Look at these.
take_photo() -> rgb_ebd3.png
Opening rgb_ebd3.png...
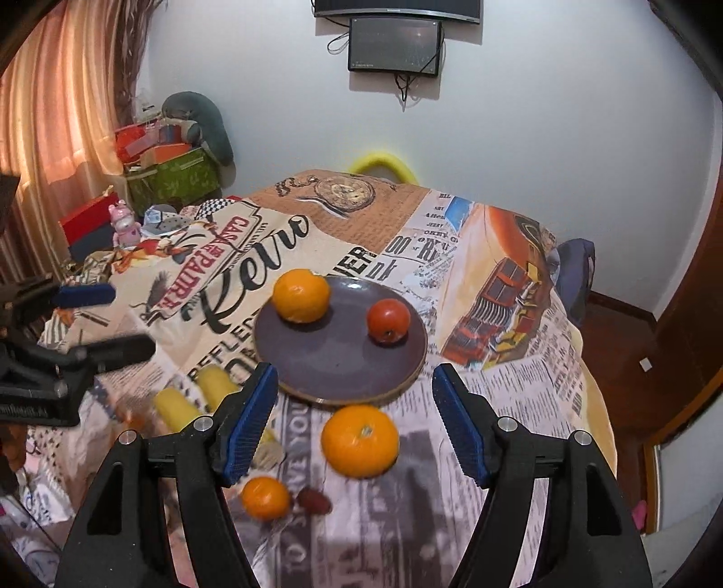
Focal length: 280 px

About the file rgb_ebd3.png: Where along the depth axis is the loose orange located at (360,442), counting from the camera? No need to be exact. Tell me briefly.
The depth is 19 cm.
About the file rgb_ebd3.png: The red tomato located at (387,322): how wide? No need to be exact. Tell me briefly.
5 cm or so.
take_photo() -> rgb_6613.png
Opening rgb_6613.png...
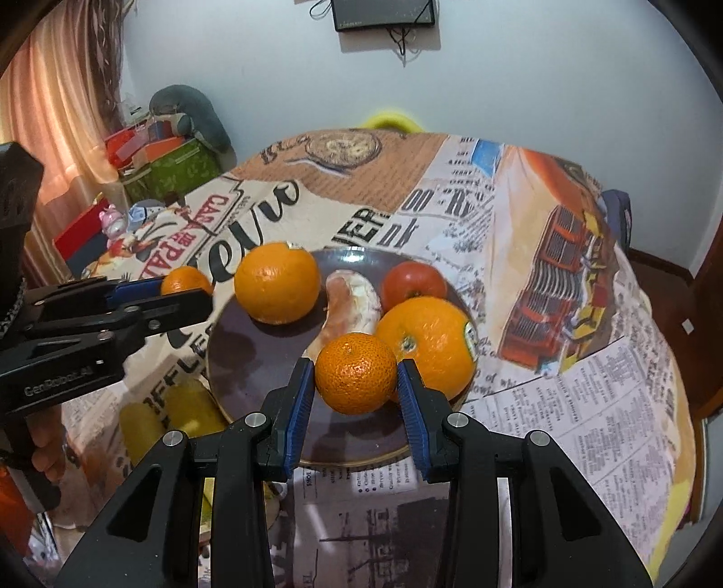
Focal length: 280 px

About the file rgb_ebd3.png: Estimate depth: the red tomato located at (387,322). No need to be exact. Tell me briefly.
About 29 cm.
